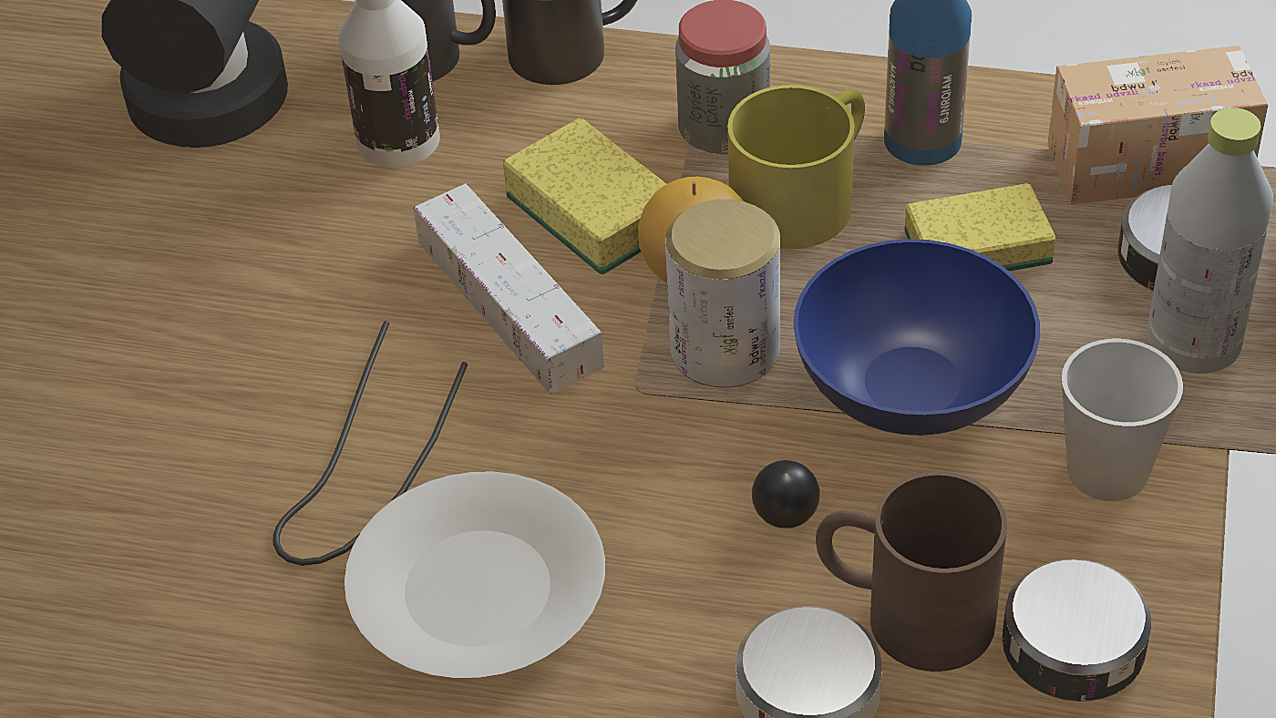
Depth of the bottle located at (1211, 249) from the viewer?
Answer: 4.7 ft.
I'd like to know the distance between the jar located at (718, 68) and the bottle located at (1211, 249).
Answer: 1.3 ft.
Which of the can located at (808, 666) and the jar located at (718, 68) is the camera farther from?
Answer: The jar.
